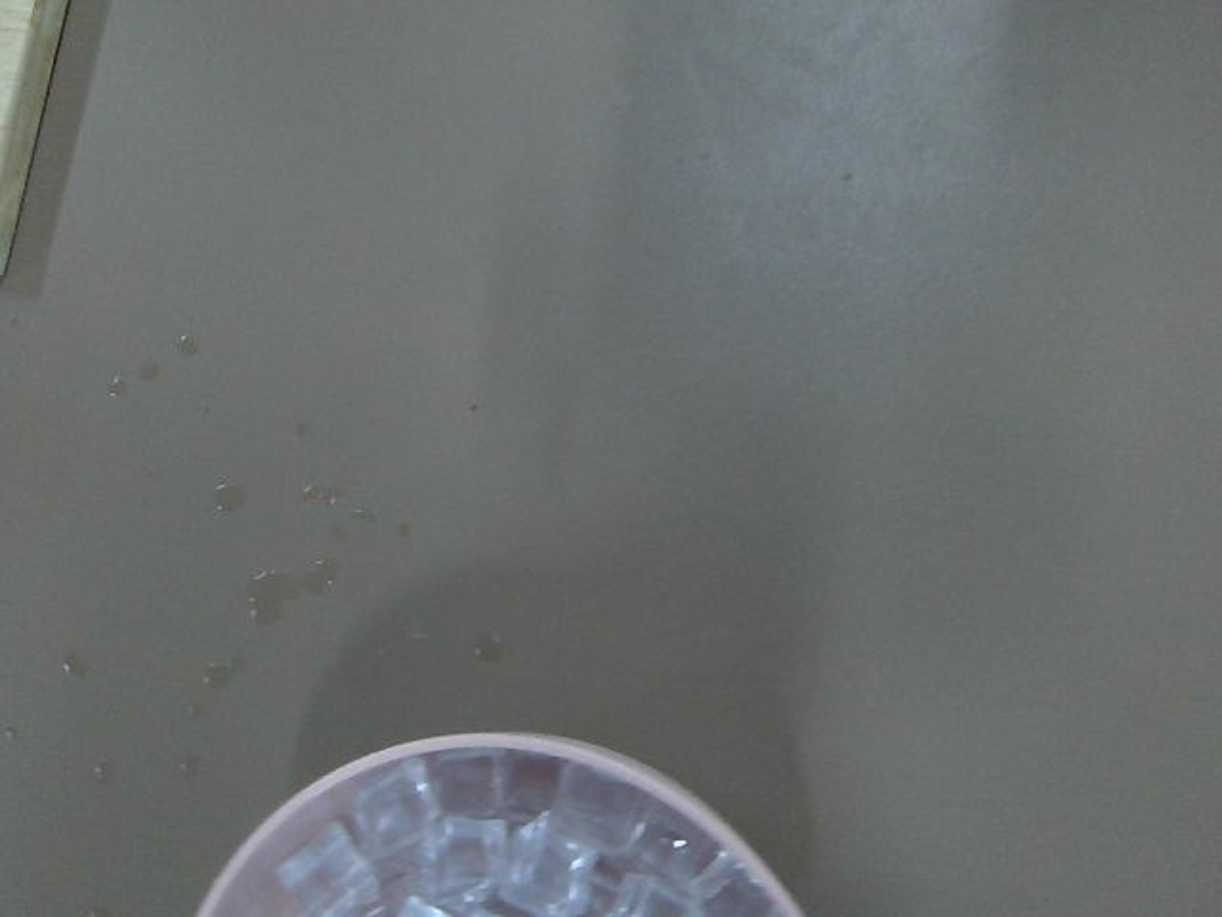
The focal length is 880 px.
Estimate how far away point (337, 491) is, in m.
0.368
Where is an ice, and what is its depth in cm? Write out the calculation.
Location: (545, 883)
Edge pixels: (510, 858), (588, 878)
Size in the image = √((588 - 510)² + (878 - 858)²) = 81 px
Physical size ≈ 2.7 cm
Depth = focal length × physical size / size in the image = 880 × 2.7 / 81 = 29.3 cm
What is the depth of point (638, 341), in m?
0.353
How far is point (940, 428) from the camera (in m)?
0.332
